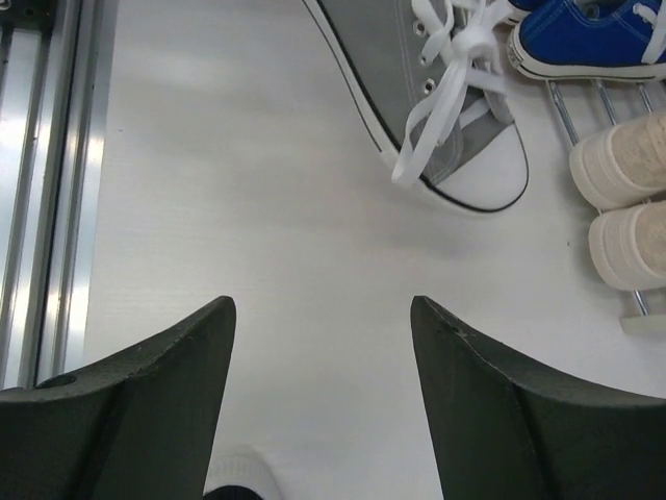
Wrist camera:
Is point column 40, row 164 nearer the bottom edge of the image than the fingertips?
No.
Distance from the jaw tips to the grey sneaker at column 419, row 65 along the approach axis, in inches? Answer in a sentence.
Only counting the approach direction, the grey sneaker at column 419, row 65 is forward of the fingertip plane by 6.2 inches.
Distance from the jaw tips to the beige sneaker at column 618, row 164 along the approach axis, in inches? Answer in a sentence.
Only counting the approach direction, the beige sneaker at column 618, row 164 is forward of the fingertip plane by 8.6 inches.
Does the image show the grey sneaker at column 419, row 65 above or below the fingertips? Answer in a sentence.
The grey sneaker at column 419, row 65 appears above the fingertips in the image.
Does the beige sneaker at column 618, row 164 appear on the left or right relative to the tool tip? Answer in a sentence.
To reach the beige sneaker at column 618, row 164, the hand has to go right.
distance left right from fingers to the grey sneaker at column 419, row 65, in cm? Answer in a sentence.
The sideways correction needed to align the end effector with the grey sneaker at column 419, row 65 is 5.5 centimeters to the right.
